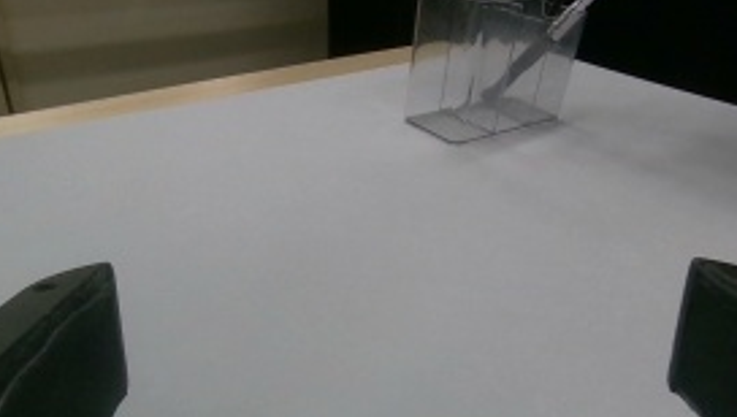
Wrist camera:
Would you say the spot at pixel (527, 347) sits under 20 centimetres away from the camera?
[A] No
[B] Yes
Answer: [A]
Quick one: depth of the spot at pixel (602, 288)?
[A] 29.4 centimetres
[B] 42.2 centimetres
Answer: [A]
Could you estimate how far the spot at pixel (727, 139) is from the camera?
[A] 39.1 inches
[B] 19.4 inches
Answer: [B]
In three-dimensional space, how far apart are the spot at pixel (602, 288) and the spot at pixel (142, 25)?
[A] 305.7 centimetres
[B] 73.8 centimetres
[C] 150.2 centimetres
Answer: [C]
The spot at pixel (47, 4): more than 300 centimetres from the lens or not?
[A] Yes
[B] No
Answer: [B]
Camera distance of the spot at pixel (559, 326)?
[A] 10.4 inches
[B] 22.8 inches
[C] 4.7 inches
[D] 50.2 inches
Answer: [A]
